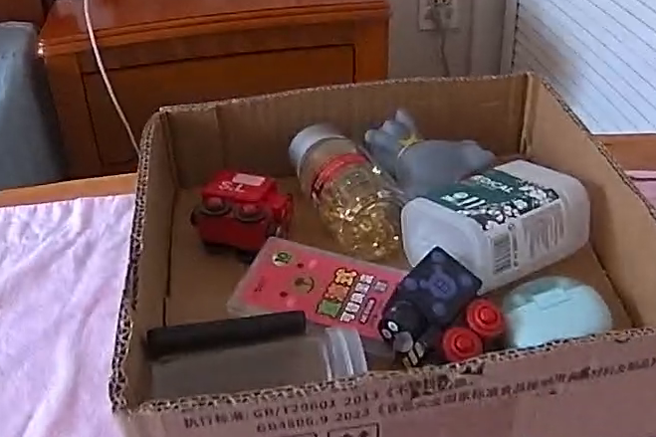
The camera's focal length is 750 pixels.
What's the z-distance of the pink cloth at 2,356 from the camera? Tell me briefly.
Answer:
The depth of the pink cloth at 2,356 is 0.398 m.
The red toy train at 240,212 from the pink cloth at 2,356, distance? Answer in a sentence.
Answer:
The distance of the red toy train at 240,212 from the pink cloth at 2,356 is about 0.157 m.
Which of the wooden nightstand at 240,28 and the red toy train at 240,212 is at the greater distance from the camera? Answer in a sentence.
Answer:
Comparing how far the wooden nightstand at 240,28 and the red toy train at 240,212 are from the camera, the farther is the wooden nightstand.
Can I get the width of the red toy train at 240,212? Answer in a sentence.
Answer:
The real width of the red toy train at 240,212 is roughly 0.053 m.
